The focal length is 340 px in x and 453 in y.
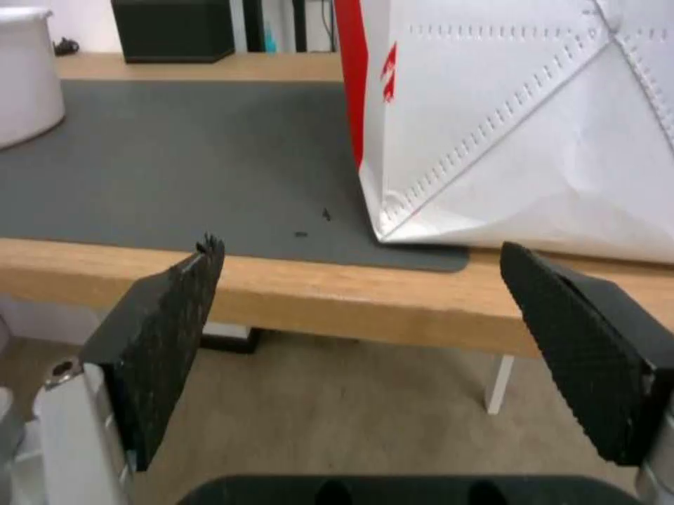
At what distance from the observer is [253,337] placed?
1.25 metres

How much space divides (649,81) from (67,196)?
422mm

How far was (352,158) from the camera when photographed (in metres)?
0.34

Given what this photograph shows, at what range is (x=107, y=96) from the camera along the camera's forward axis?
52.9cm

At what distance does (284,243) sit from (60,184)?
238mm

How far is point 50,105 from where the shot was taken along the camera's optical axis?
1.300ft

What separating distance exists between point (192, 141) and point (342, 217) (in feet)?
0.72

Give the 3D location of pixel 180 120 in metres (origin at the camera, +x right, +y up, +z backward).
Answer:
(-0.202, 0.125, -0.433)

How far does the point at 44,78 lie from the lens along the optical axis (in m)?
0.38

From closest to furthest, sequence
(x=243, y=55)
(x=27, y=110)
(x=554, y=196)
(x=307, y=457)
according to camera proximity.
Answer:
(x=554, y=196) < (x=27, y=110) < (x=243, y=55) < (x=307, y=457)

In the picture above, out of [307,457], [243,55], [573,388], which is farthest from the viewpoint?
[307,457]

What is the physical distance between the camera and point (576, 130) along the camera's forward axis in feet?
0.62

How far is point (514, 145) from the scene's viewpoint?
197mm

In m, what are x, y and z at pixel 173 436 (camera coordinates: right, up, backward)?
(-0.505, -0.426, -1.029)

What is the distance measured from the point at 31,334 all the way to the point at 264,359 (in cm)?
96.9

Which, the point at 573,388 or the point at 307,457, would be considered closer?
the point at 573,388

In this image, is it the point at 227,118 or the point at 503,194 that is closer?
the point at 503,194

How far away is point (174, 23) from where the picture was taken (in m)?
0.68

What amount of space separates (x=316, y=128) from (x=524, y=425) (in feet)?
3.27

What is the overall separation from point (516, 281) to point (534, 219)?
0.11 meters

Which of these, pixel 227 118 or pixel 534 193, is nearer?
pixel 534 193

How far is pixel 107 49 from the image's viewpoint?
0.85m

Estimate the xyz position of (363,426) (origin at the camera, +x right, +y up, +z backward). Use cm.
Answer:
(7.6, -40.2, -103.4)
